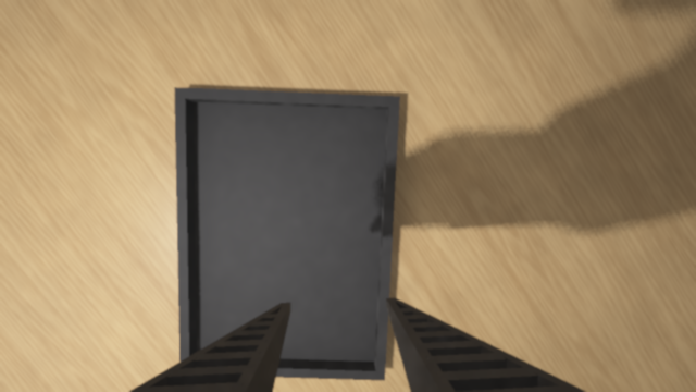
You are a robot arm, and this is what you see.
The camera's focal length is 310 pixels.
Input: Check whether the distance from the camera to the tray at 287,222 exceeds 0.49 meters.
Output: No
Input: Quick one: depth of the spot at 337,377, in metres? Use a full sentence.
Output: The spot at 337,377 is at a depth of 0.250 meters.
Input: How far is it from the spot at 542,16 over to the tray at 287,222, in metres? Use a full sentence.
Output: The vector from the spot at 542,16 to the tray at 287,222 has a length of 0.251 meters.
Input: depth of the spot at 136,25
(Unit: metres) Use a full sentence.
Output: The depth of the spot at 136,25 is 0.236 meters.
Input: The spot at 35,124 — depth, in metres? Use a full sentence.
Output: Seen from the camera, the spot at 35,124 lies at a depth of 0.243 meters.
Input: Tell me how far it is between the spot at 136,25 and the spot at 337,377. (Unit: metres) Use a full sentence.
Output: The real-world distance between the spot at 136,25 and the spot at 337,377 is approximately 0.313 meters.
Input: Tell me if the spot at 542,16 is beyond 0.5 meters from the camera.
Output: No
Input: i need the depth for the spot at 233,321
(Unit: metres) Use a full sentence.
Output: The image puts the spot at 233,321 at a depth of 0.258 meters.
